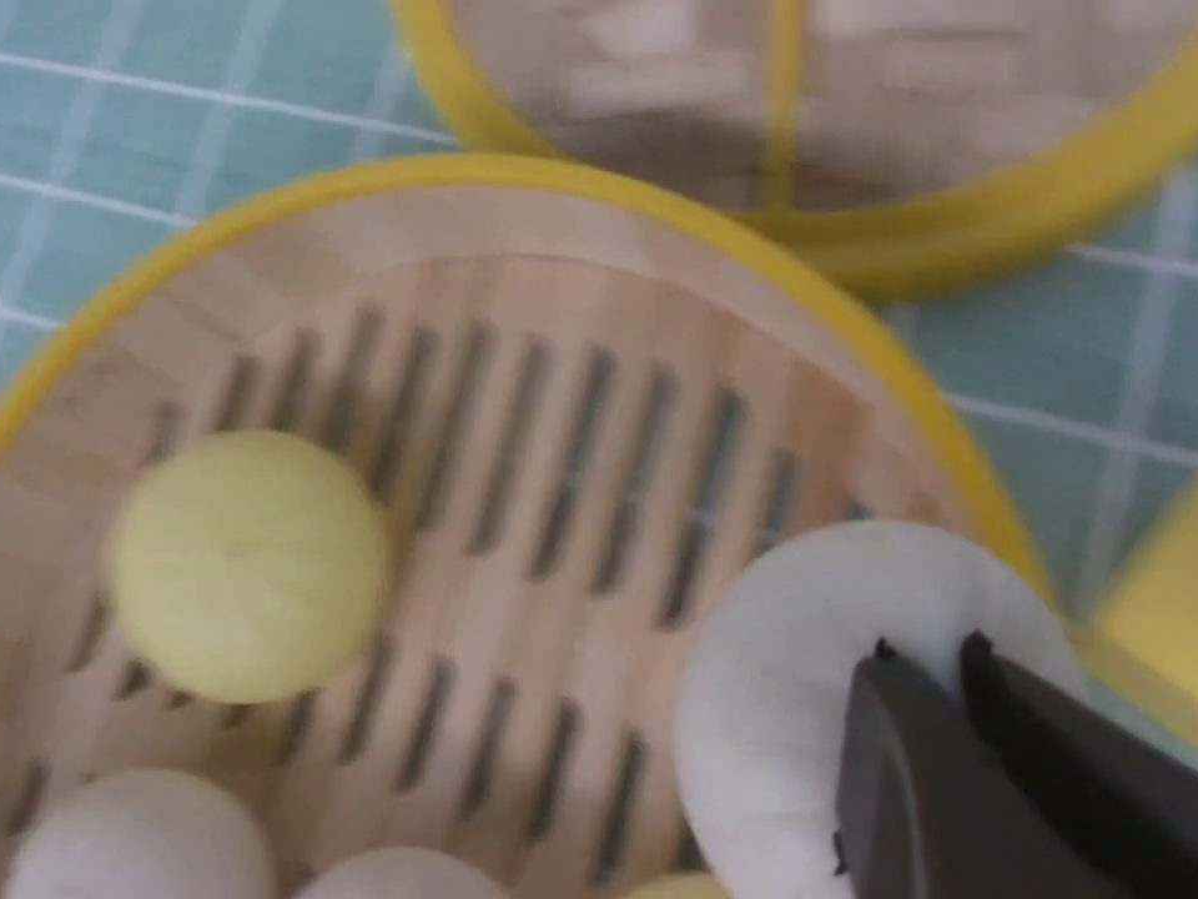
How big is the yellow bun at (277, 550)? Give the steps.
Actual span ≈ 5.4 cm
Edges: (131, 642), (368, 493)
Span in pixels = √((368 − 131)² + (642 − 493)²) = 280 px
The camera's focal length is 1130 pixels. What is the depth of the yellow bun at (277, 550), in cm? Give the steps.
Distance from the camera = focal length × actual span ÷ span in pixels = 1130 × 5.4 ÷ 280 = 21.8 cm
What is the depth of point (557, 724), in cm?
22.2
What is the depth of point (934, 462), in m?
0.18
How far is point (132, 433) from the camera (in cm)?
26.1
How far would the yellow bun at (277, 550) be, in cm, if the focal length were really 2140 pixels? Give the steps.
Distance from the camera = focal length × actual span ÷ span in pixels = 2140 × 5.4 ÷ 280 = 41.3 cm
